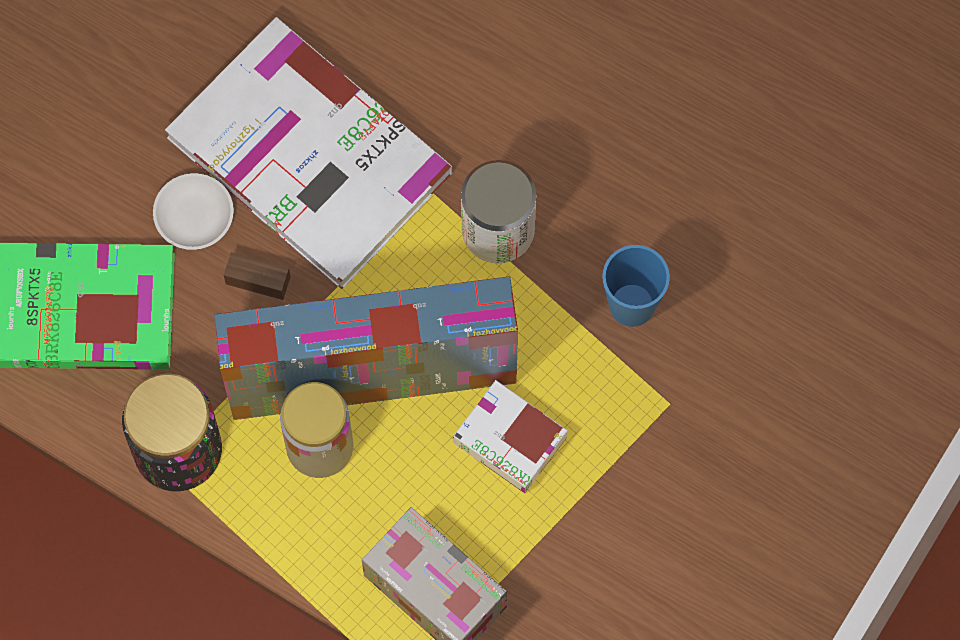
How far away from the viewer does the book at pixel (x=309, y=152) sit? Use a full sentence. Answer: The distance between the lens and the book at pixel (x=309, y=152) is 3.44 m.
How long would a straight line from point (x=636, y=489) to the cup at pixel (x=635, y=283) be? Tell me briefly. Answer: Straight-line distance, point (x=636, y=489) to the cup at pixel (x=635, y=283): 0.21 m.
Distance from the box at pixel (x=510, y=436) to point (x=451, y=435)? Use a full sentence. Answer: The distance of point (x=451, y=435) from the box at pixel (x=510, y=436) is about 0.07 m.
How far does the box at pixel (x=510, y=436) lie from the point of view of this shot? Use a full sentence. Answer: The image puts the box at pixel (x=510, y=436) at a depth of 3.35 m.
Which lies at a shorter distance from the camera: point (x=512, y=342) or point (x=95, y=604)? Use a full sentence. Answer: Of point (x=512, y=342) and point (x=95, y=604), the lower depth value goes to point (x=512, y=342).
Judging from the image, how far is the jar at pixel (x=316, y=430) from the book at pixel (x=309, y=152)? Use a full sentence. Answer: Measured point to point, the jar at pixel (x=316, y=430) and the book at pixel (x=309, y=152) are 0.34 m apart.
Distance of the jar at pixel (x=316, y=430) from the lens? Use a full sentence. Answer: The depth at the jar at pixel (x=316, y=430) is 3.25 m.
